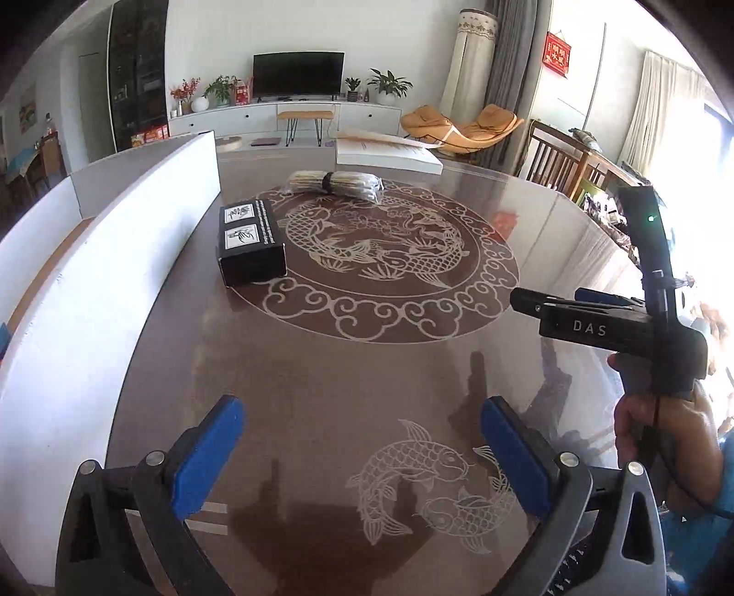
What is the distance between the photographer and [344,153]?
46.7 cm

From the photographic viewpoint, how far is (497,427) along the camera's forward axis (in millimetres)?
95

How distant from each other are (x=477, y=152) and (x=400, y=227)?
264.0 cm

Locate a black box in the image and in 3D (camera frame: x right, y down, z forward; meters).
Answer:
[251,243], at (-0.095, -0.066, 0.230)

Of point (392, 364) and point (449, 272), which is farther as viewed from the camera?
point (449, 272)

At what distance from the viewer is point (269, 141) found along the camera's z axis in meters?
2.225

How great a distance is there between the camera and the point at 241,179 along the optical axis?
15.95 inches

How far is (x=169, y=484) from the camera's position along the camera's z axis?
0.055 m

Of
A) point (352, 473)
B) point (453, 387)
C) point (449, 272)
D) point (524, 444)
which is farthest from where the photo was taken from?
point (449, 272)

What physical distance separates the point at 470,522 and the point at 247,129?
10.248 feet

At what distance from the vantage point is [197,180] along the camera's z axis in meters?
0.280

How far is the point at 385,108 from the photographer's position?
223.2 centimetres

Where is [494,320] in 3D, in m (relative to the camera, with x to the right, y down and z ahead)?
(0.129, 0.002, 0.249)

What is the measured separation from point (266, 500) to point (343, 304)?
0.539ft

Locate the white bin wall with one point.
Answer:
(115, 256)

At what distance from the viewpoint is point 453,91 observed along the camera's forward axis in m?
2.007

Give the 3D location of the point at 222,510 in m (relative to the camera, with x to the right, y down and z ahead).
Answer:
(-0.080, 0.113, 0.123)

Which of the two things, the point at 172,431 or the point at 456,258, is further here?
the point at 456,258

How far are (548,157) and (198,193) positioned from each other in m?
2.524
